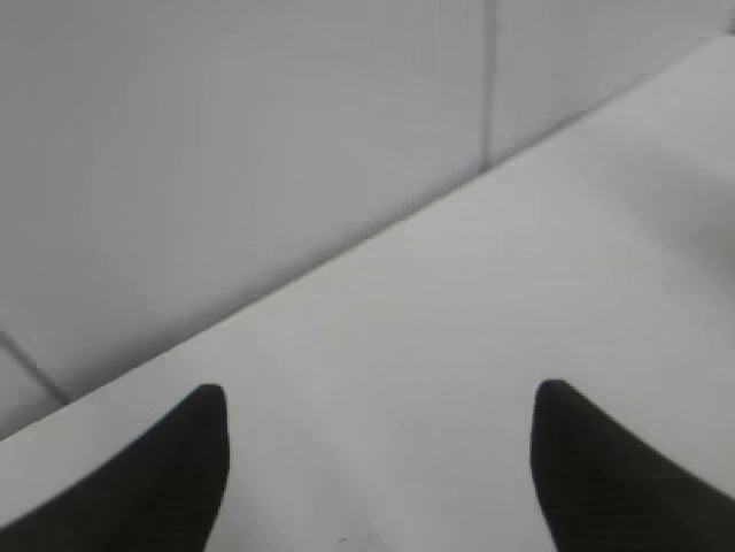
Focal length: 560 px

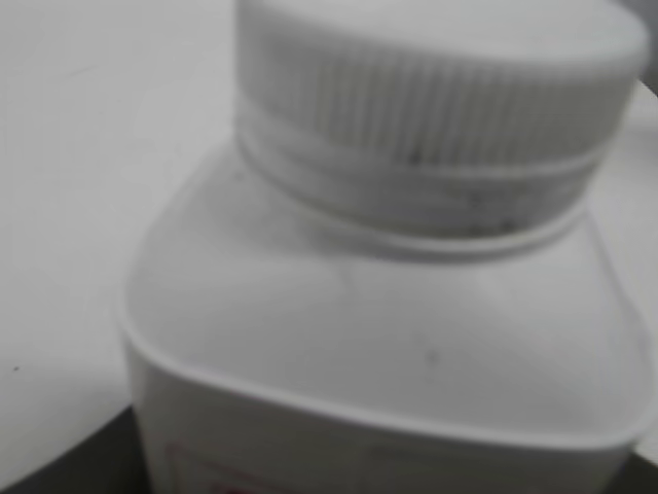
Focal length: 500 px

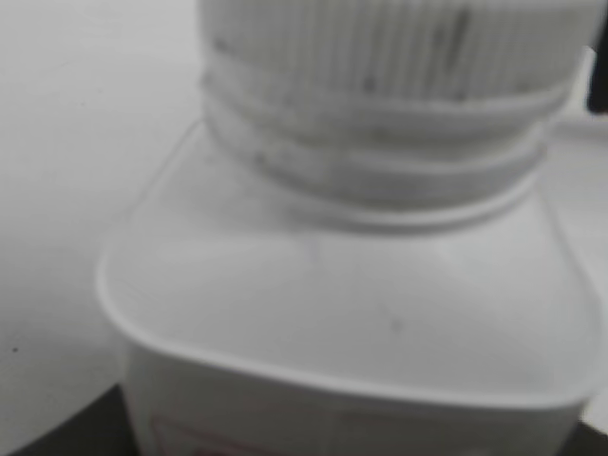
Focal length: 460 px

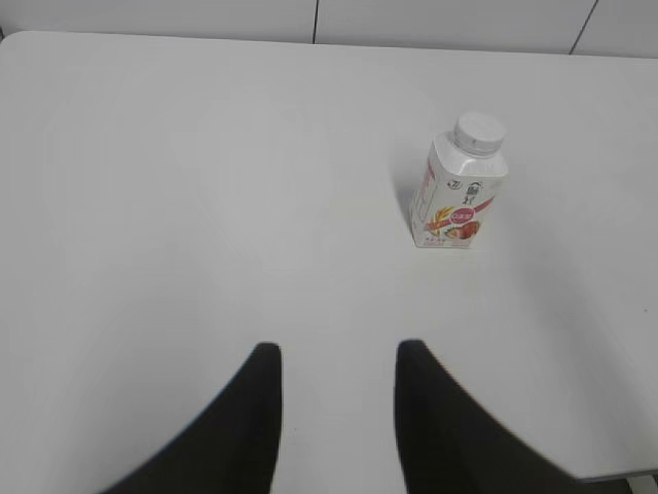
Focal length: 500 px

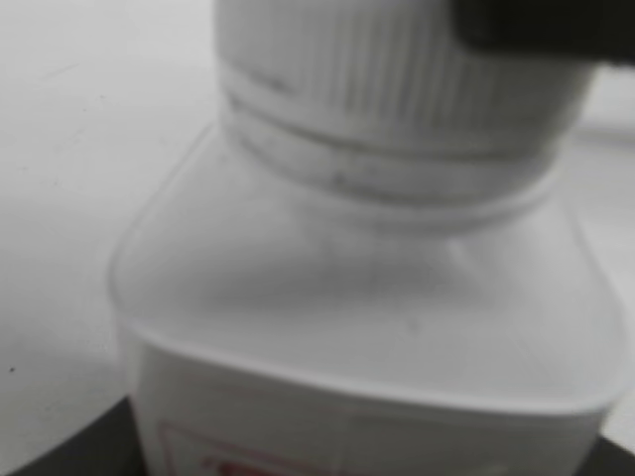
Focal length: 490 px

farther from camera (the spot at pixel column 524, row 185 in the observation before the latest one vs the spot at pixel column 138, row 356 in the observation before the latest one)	The spot at pixel column 524, row 185 in the observation before the latest one.
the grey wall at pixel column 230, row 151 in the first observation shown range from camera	390 millimetres.
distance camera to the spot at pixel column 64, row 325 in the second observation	201 millimetres.
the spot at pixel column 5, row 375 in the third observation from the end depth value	182 millimetres.
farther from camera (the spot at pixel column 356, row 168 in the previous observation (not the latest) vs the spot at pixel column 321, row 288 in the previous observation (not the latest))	The spot at pixel column 356, row 168 in the previous observation (not the latest).
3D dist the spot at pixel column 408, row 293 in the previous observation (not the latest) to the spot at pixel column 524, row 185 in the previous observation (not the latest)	175 millimetres.
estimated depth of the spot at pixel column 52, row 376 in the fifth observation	180 millimetres.
